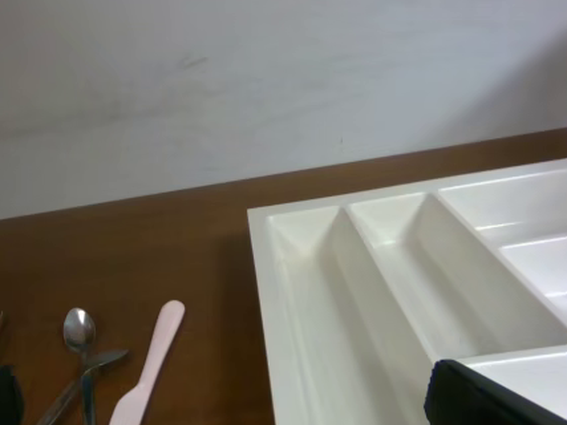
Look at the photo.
[request] Gust hitting the pink knife at 126,417 on its centre-facing side: would it move left or right in the photo?
[reply] Left.
[request] Because of the pink knife at 126,417, which side of the frame is the safe lane, right or left?
[reply] Right.
